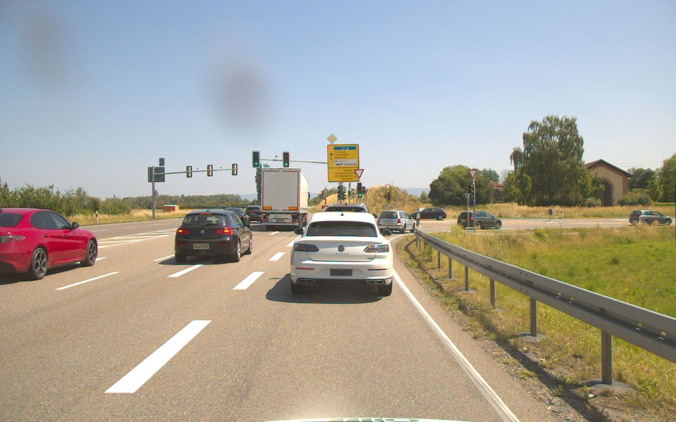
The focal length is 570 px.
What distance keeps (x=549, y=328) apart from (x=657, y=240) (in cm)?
4220

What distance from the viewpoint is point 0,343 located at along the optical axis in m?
6.45

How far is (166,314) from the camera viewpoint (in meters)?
8.22

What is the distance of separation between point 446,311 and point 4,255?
829 centimetres

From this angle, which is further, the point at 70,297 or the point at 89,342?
the point at 70,297

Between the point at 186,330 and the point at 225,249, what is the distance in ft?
26.3

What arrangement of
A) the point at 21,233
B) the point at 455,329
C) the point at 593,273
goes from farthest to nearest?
the point at 593,273
the point at 21,233
the point at 455,329

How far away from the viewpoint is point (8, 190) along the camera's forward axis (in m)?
42.4

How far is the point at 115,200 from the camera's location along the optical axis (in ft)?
211

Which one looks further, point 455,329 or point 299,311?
point 299,311

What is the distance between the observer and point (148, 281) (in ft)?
38.7

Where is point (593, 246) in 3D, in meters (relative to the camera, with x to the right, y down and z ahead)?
(17.76, 2.65, 40.48)

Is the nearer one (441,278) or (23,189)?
(441,278)

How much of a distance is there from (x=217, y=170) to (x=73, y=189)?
19.8 m

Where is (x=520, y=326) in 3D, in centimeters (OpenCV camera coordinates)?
(229, 147, 735)

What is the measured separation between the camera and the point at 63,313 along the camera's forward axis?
835cm

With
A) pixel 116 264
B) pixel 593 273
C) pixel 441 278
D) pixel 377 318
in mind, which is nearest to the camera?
pixel 377 318

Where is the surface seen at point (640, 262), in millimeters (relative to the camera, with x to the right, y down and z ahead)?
(16479, 2884, 31499)

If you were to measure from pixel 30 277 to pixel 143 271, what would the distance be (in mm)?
2777

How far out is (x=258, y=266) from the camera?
580 inches

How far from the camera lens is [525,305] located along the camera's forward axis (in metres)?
9.34

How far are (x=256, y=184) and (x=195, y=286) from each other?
2590 centimetres

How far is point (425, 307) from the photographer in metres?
8.92
